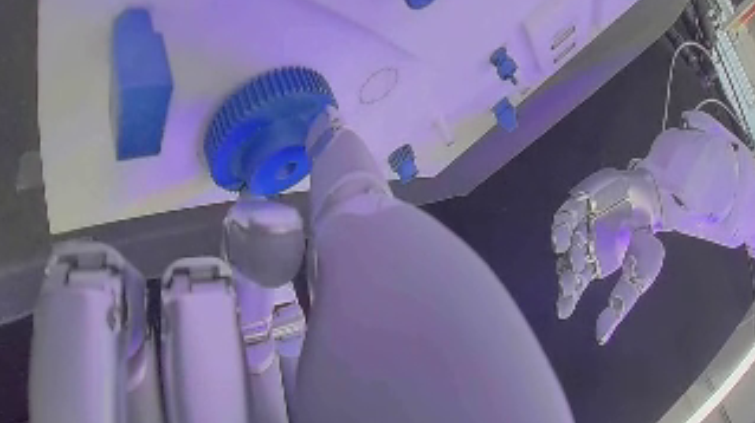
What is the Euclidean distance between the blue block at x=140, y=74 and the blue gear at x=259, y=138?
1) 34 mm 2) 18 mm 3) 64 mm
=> 3
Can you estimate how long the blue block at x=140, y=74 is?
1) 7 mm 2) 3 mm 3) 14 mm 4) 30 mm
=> 4
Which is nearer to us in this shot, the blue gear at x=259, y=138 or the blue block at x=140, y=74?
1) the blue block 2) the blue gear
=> 1
